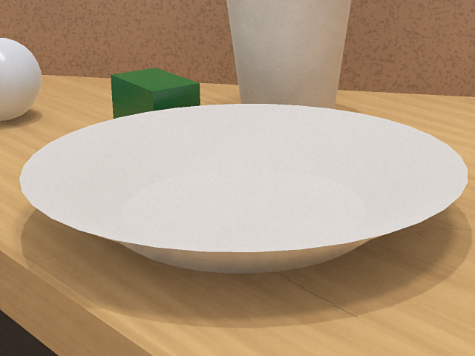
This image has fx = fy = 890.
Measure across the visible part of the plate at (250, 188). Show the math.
Physical size ≈ 15.1 cm
Edges: (21, 188), (464, 188)
Size in pixels = 464 - 21 = 443 px
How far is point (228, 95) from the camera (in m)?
0.51
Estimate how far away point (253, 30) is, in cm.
42.1
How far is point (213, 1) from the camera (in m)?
0.52
